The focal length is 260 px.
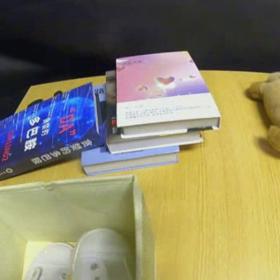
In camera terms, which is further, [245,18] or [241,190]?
[245,18]

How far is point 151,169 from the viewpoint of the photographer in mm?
449

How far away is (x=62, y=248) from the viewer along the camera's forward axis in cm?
32.6

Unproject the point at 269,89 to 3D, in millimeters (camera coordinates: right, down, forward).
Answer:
(265, -130, 490)

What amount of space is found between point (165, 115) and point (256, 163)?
0.606 feet

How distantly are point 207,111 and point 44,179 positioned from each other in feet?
1.028

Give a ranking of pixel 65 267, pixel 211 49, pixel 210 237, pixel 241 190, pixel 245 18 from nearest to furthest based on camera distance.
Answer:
1. pixel 65 267
2. pixel 210 237
3. pixel 241 190
4. pixel 245 18
5. pixel 211 49

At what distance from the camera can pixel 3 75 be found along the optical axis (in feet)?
2.446

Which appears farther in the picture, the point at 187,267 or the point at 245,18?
the point at 245,18

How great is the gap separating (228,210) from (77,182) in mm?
248

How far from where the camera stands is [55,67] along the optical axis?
735 millimetres

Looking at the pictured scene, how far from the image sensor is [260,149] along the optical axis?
1.481 ft

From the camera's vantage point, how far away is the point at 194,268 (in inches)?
12.50

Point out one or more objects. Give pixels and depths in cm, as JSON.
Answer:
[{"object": "blue book", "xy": [41, 131], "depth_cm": 46.7}]

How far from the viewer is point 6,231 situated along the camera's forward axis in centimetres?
30.0

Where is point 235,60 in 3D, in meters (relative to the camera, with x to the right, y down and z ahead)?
(0.267, -0.264, 0.680)

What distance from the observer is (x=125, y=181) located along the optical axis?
0.238 m

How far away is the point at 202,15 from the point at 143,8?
14.5 cm
